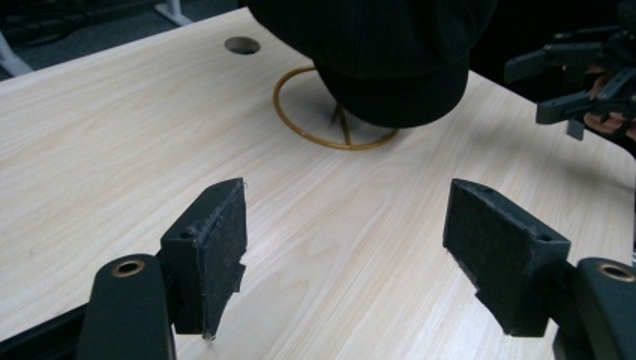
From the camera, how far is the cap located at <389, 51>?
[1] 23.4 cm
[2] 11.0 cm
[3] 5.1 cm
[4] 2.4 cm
[1]
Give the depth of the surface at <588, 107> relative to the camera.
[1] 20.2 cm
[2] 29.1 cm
[2]
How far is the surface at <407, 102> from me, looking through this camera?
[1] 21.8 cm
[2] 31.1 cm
[2]
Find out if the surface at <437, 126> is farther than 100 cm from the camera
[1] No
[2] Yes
[1]
